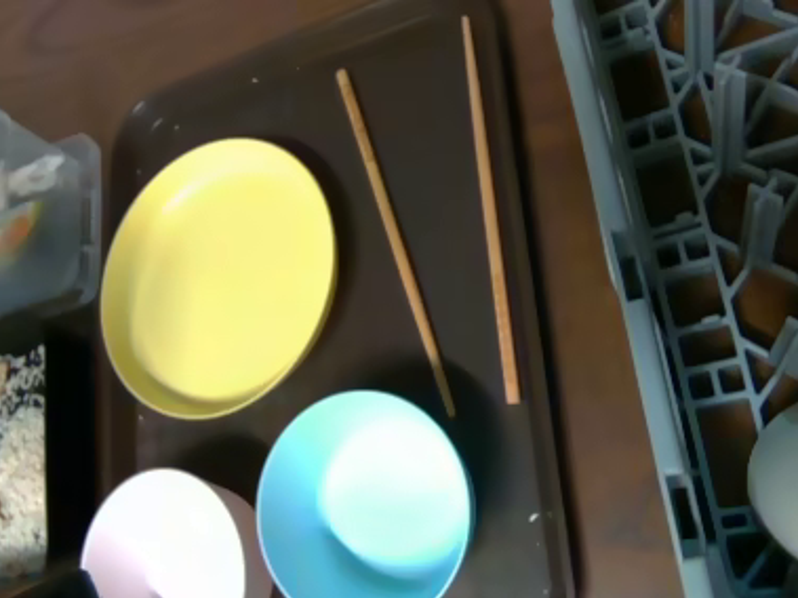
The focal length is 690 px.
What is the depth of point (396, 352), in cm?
39.5
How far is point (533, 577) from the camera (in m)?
0.346
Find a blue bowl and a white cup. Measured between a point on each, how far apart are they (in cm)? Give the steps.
Blue bowl: at (363, 485), depth ≈ 38.4 cm
White cup: at (171, 556), depth ≈ 42.5 cm
Difference in the image plane ≈ 13.4 cm
Depth difference = 42.5 − 38.4 = 4.1 cm
Distance = √(difference in the image plane² + depth difference²) = √(13.4² + 4.1²) = 14.0 cm
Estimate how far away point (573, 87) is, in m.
0.279
